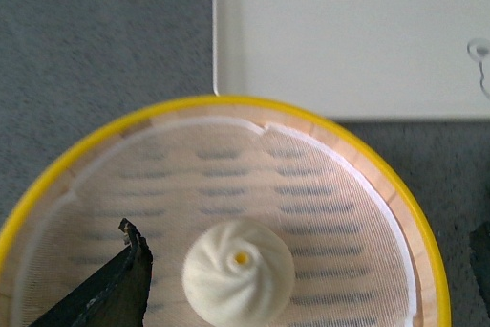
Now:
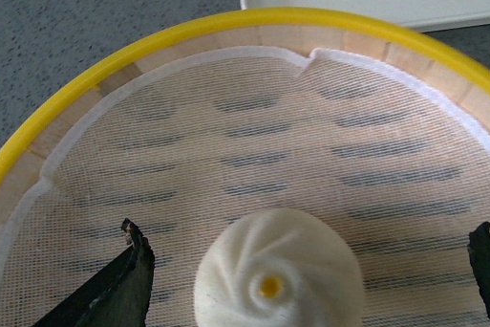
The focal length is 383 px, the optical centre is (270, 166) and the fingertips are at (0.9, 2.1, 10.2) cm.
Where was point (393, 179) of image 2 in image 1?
[313, 209]
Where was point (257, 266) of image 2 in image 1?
[233, 246]
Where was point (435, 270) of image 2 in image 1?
[337, 267]
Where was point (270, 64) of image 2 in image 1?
[237, 130]
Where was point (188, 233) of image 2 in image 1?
[174, 239]
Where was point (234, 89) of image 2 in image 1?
[211, 144]
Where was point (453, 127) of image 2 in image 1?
[349, 179]
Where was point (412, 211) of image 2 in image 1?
[324, 230]
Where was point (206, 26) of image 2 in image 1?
[202, 101]
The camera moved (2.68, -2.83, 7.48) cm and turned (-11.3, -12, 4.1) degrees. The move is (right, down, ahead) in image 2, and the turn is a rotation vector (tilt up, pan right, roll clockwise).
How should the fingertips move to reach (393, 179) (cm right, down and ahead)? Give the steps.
Same point in image 1: (313, 209)
Lens distortion: small
Corrected for the turn = (313, 209) rotated by (11.3, 12, -4.1) degrees = (398, 127)
Parallax in y = 127 - 179 = -52 px
Pixels from centre = 127 - 166 = -39 px
Depth = (focal length * move down - pixels from centre * move ahead) / parallax = (383 * (-2.83) - (-39) * 7.48) / (-52) = (-1083.89 - (-291.72)) / (-52) = -792.17 / (-52) = 15.2 cm
Right of the camera = (x - centre x) * depth / focal length = (393 - 270) * 15.2 / 383 = 4.9 cm
Down from the camera = (y - centre y) * depth / focal length = (179 - 166) * 15.2 / 383 = 0.5 cm
Offset = (right, down, depth) - fingertips = (4.9, 0.5, 15.2) - (0.9, 2.1, 10.2) = (4.0, -1.6, 5.0) cm
Would closing now pinch that exact spot? no
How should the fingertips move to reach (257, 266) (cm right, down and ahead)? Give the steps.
Same point in image 1: (233, 246)
Lens distortion: small
Corrected for the turn = (233, 246) rotated by (11.3, 12, -4.1) degrees = (317, 169)
Parallax in y = 169 - 266 = -97 px
Pixels from centre = 169 - 166 = 3 px
Depth = (focal length * move down - pixels from centre * move ahead) / parallax = (383 * (-2.83) - 3 * 7.48) / (-97) = (-1083.89 - 22.44) / (-97) = -1106.33 / (-97) = 11.4 cm
Right of the camera = (x - centre x) * depth / focal length = (257 - 270) * 11.4 / 383 = -0.4 cm
Down from the camera = (y - centre y) * depth / focal length = (266 - 166) * 11.4 / 383 = 3.0 cm
Offset = (right, down, depth) - fingertips = (-0.4, 3.0, 11.4) - (0.9, 2.1, 10.2) = (-1.3, 0.9, 1.2) cm
Would closing now pinch that exact spot? maybe
